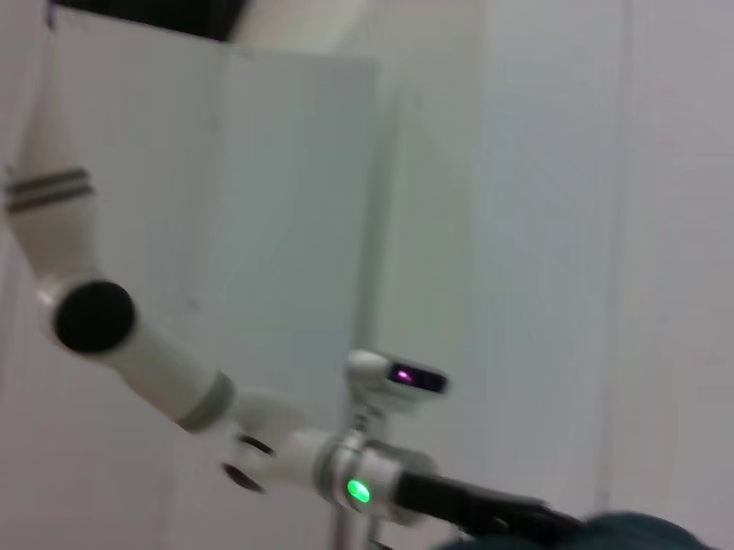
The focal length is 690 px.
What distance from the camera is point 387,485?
0.52m

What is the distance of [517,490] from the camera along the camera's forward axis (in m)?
1.00

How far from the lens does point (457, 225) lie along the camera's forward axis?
4.081ft

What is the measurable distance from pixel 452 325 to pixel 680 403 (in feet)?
1.64

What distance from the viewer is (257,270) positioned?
4.674 feet

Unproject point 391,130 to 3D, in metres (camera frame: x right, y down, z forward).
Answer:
(0.038, -0.331, 1.551)

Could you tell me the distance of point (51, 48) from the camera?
4.209ft

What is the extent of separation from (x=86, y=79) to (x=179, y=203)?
281 millimetres

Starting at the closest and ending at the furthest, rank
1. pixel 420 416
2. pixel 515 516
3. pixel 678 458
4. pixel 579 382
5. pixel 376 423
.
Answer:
pixel 515 516
pixel 376 423
pixel 678 458
pixel 579 382
pixel 420 416

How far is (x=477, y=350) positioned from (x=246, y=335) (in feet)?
1.68

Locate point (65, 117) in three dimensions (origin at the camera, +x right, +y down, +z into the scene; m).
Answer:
(-0.578, -0.301, 1.312)

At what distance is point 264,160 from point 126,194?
10.87 inches

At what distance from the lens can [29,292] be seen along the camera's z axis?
4.242 ft

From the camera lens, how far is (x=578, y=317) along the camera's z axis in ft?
3.05

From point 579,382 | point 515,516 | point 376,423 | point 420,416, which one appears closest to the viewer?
point 515,516

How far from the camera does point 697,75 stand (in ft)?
2.60

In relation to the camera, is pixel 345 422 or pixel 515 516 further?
pixel 345 422

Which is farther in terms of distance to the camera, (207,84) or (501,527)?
(207,84)

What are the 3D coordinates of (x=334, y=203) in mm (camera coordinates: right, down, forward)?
(-86, -159, 1474)

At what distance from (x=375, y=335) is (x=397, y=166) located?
14.53 inches

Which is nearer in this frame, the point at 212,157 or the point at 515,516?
the point at 515,516

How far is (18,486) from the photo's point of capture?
1.32 metres
